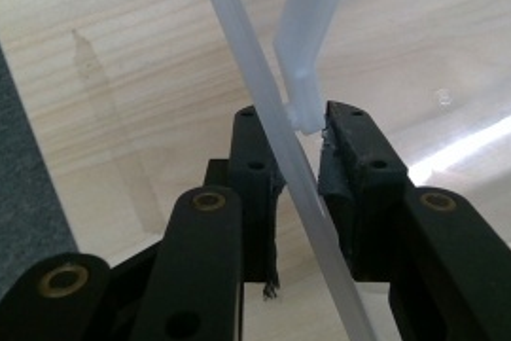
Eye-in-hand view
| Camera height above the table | 17.0 cm |
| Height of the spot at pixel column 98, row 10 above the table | 0.0 cm |
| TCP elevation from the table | 5.7 cm |
